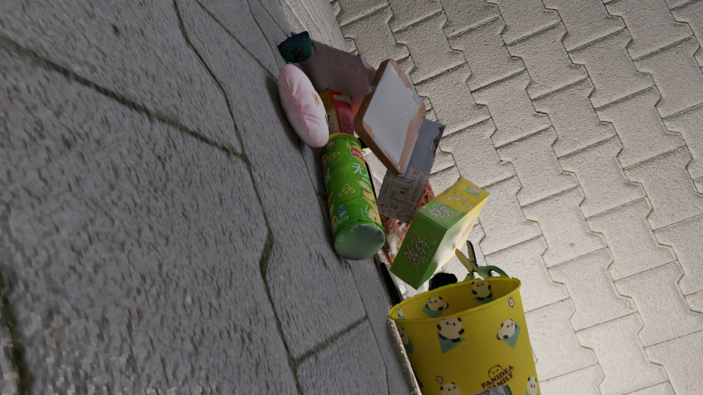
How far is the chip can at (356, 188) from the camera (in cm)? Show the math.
Edge pixels: (340, 132), (361, 260)
True size across the view ≈ 18.9 cm
Apparent size = √((361 - 340)² + (260 - 132)²) = 130 px
Focal length ≈ 500 px
Depth = focal length · true size / apparent size = 500 · 18.9 / 130 = 72.7 cm
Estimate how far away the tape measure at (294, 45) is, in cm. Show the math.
Edge pixels: (281, 56), (312, 40)
True size across the view ≈ 5.9 cm
Apparent size = √((312 - 281)² + (56 - 40)²) = 35 px
Depth = focal length · true size / apparent size = 500 · 5.9 / 35 = 84.3 cm
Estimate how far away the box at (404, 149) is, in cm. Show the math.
Edge pixels: (388, 59), (410, 221)
True size across the view ≈ 29.8 cm
Apparent size = √((410 - 388)² + (221 - 59)²) = 163 px
Depth = focal length · true size / apparent size = 500 · 29.8 / 163 = 91.4 cm
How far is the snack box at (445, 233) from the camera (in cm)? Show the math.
Edge pixels: (471, 182), (404, 282)
True size across the view ≈ 23.9 cm
Apparent size = √((471 - 404)² + (282 - 182)²) = 120 px
Depth = focal length · true size / apparent size = 500 · 23.9 / 120 = 99.6 cm
